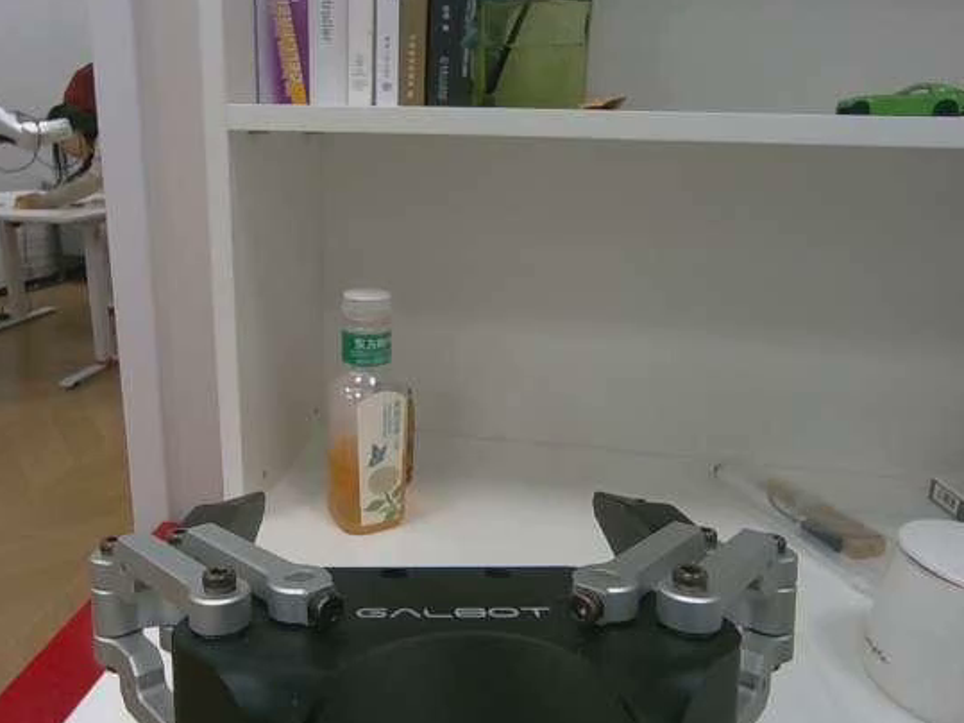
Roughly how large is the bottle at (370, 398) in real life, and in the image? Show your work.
Physical span ≈ 20.5 cm
Edge pixels: (370, 290), (370, 532)
Apparent span = 532 - 290 = 242 px
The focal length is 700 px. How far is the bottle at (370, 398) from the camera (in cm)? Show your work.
Depth = focal length * physical span / apparent span = 700 * 20.5 / 242 = 59.3 cm
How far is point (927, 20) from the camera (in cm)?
60.9
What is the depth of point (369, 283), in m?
0.772
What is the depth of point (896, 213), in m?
0.654
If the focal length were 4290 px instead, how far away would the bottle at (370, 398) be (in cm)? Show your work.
Depth = focal length * physical span / apparent span = 4290 * 20.5 / 242 = 363.4 cm
